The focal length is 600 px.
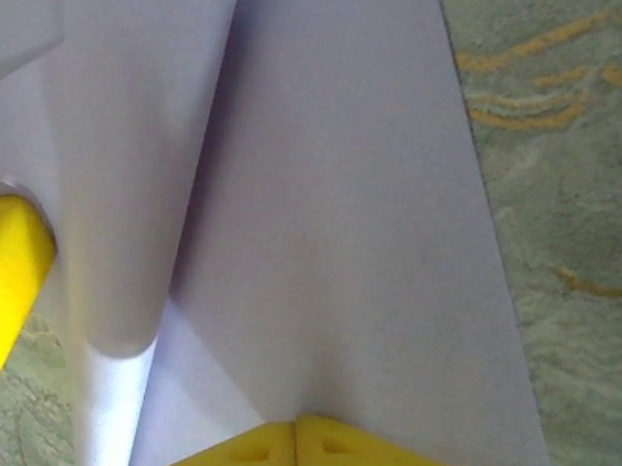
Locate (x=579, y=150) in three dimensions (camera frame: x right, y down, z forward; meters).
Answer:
(0.027, -0.008, 0.061)

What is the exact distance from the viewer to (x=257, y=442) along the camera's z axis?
83 millimetres

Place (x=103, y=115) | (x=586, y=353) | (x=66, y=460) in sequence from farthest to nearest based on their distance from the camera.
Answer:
(x=66, y=460) → (x=103, y=115) → (x=586, y=353)

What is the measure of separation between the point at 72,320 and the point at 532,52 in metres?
0.09

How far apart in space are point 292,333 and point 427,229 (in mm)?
28

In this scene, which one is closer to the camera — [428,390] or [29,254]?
[428,390]

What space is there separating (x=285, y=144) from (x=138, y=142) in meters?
0.03

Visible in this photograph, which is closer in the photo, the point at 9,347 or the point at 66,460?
the point at 9,347

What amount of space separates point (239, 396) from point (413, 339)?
0.120ft

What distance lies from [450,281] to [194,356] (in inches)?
1.99

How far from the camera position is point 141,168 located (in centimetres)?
9.3

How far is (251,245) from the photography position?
0.09 m

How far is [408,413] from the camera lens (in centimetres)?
8.1

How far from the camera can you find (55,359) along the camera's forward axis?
135mm

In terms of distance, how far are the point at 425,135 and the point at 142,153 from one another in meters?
0.04

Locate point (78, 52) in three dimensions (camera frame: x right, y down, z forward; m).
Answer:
(-0.038, -0.029, 0.095)

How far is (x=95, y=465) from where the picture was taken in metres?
0.12

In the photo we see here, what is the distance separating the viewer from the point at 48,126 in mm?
102

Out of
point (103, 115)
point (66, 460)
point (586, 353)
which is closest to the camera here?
point (586, 353)

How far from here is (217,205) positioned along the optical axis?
9.0cm

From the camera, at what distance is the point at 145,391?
11.5cm

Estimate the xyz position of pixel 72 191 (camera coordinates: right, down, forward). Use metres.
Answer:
(-0.041, -0.007, 0.102)

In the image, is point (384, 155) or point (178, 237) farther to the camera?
point (178, 237)
